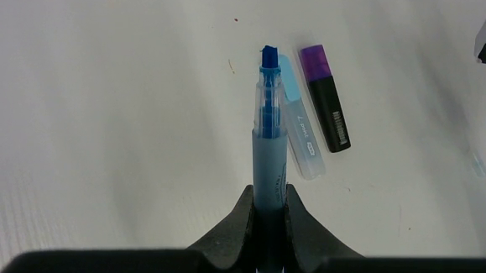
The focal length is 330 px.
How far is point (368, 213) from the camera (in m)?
0.342
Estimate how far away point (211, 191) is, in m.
0.264
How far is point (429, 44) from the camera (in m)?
0.432
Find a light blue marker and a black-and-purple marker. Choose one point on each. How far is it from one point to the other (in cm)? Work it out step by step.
Light blue marker: pixel (300, 136), depth ≈ 30.0 cm
Black-and-purple marker: pixel (326, 99), depth ≈ 31.6 cm
Offset in the image plane ≈ 4.4 cm
Depth offset = 31.6 − 30.0 = 1.6 cm
Distance = √(offset in the image plane² + depth offset²) = √(4.4² + 1.6²) = 4.7 cm
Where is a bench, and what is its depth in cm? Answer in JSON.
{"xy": [126, 75], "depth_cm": 24.3}
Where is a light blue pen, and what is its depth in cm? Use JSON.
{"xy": [268, 140], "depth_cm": 10.4}
